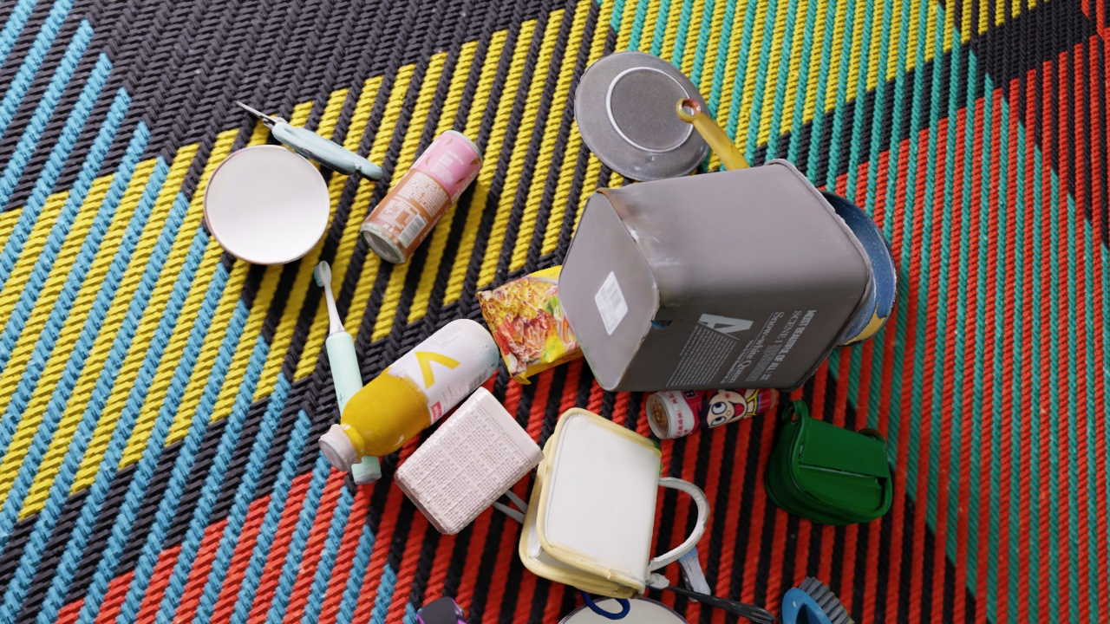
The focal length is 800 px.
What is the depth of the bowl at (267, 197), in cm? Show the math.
Edge pixels: (203, 204), (330, 204)
True size ≈ 12.3 cm
Apparent size = 330 − 203 = 127 px
Distance = focal length × true size / apparent size = 800 × 12.3 / 127 = 77.5 cm
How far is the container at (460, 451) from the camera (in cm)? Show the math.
Edge pixels: (416, 506), (514, 418)
True size ≈ 12.4 cm
Apparent size = √((514 − 416)² + (506 − 418)²) = 132 px
Distance = focal length × true size / apparent size = 800 × 12.4 / 132 = 75.2 cm
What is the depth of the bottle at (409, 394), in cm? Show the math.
Edge pixels: (326, 457), (490, 333)
True size ≈ 19.3 cm
Apparent size = √((490 − 326)² + (457 − 333)²) = 206 px
Distance = focal length × true size / apparent size = 800 × 19.3 / 206 = 75.0 cm
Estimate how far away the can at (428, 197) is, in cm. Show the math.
Edge pixels: (471, 140), (375, 253)
True size ≈ 15.3 cm
Apparent size = √((471 − 375)² + (253 − 140)²) = 148 px
Distance = focal length × true size / apparent size = 800 × 15.3 / 148 = 82.7 cm
